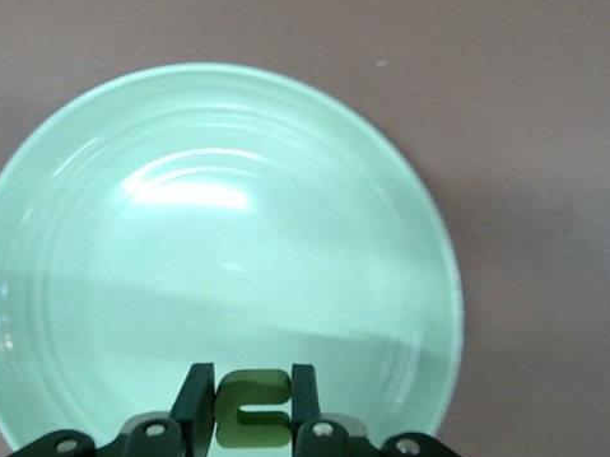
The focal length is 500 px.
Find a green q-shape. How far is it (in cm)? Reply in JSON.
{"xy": [245, 387], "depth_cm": 15.0}
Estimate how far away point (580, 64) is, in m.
0.200
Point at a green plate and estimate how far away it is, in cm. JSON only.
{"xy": [214, 213], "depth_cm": 21.4}
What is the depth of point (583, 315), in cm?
20.7
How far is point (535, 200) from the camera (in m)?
0.205
